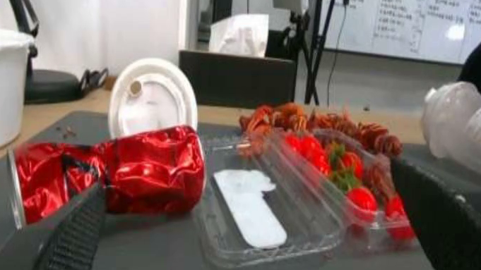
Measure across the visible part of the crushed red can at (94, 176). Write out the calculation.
True size ≈ 12.7 cm
Endpoints: (12, 184), (204, 167)
Apparent size = sqrt((204 - 12)^2 + (184 - 167)^2) = 193 px
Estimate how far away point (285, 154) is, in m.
0.359
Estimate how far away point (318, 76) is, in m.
2.705
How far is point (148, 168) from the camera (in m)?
0.250
